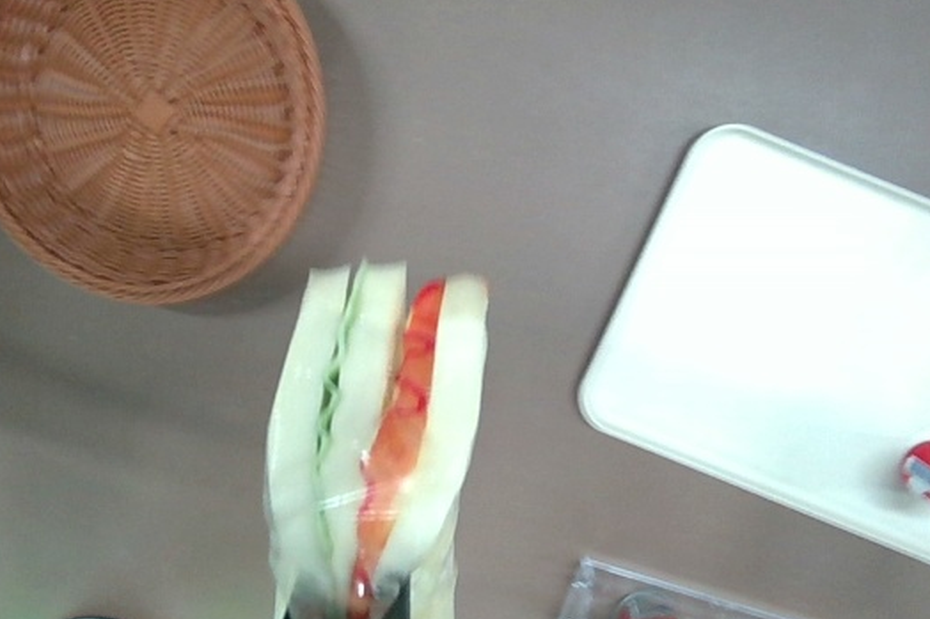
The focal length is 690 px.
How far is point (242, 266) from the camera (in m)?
0.527
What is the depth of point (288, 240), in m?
0.576
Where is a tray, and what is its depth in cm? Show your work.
Position in the image: (806, 325)
Endpoints: (776, 500), (902, 189)
Apparent size = √((902 − 776)² + (500 − 189)²) = 336 px
Actual size ≈ 26.7 cm
Depth = focal length × actual size / apparent size = 690 × 26.7 / 336 = 54.8 cm
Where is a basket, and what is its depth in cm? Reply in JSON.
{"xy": [141, 86], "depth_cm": 54.8}
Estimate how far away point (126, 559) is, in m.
0.658
